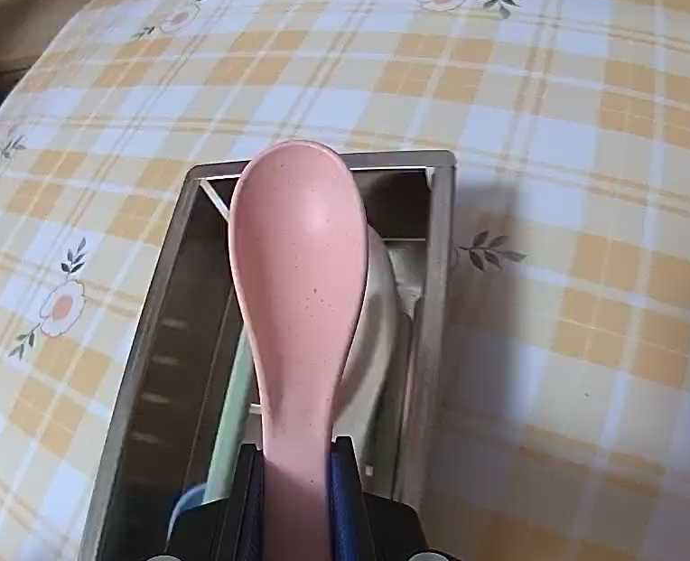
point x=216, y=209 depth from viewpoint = 8 inches
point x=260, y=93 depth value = 11 inches
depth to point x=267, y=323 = 5 inches
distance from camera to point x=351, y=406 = 5 inches
